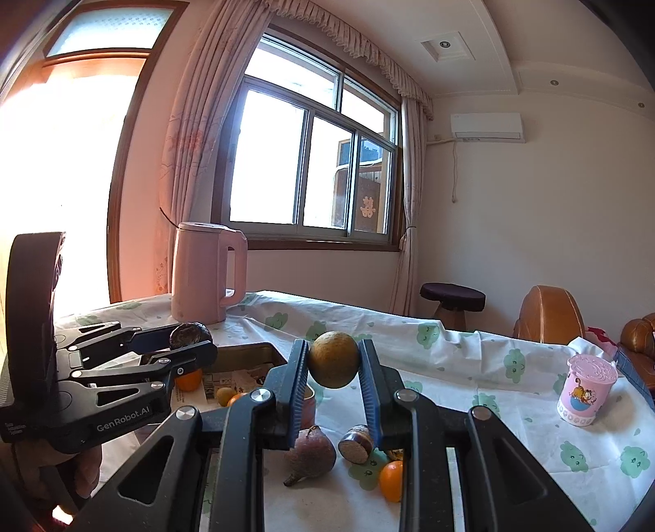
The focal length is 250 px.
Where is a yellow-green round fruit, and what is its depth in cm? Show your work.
Pixel: (334, 359)
Edges: (329, 388), (338, 331)
Size in the image = √((338 − 329)² + (388 − 331)²) = 58 px
Physical size ≈ 2.7 cm
Distance = focal length × physical size ÷ size in the image = 250 × 2.7 ÷ 58 = 11.6 cm
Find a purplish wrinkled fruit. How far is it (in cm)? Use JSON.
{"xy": [311, 452], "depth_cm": 17.2}
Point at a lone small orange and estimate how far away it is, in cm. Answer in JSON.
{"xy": [390, 479], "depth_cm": 16.0}
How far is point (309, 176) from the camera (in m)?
1.670
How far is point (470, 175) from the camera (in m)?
2.107
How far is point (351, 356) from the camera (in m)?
0.108
